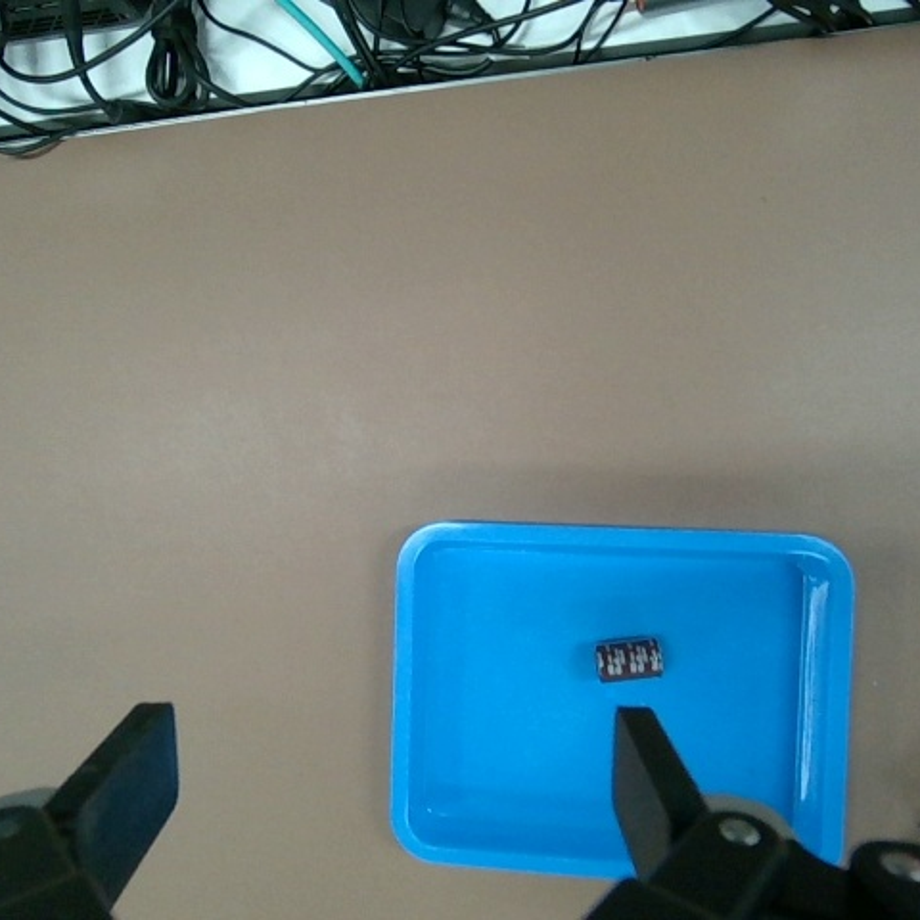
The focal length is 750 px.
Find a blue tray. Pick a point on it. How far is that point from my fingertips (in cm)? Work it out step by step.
Where the fingertips would meet: at (394, 749), depth: about 16.4 cm
Blue tray: at (505, 604), depth: about 58.4 cm
Ahead = object depth - fingertip depth = 58.4 - 16.4 = 42.0 cm
Right of the fingertips: about 6.1 cm
Down from the fingertips: about 4.5 cm
Total distance = sqrt(ahead^2 + right^2 + down^2) = sqrt(42.0^2 + 6.1^2 + 4.5^2) = 42.7 cm
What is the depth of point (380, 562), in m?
0.595
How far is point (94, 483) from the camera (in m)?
0.618
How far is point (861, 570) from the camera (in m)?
0.559
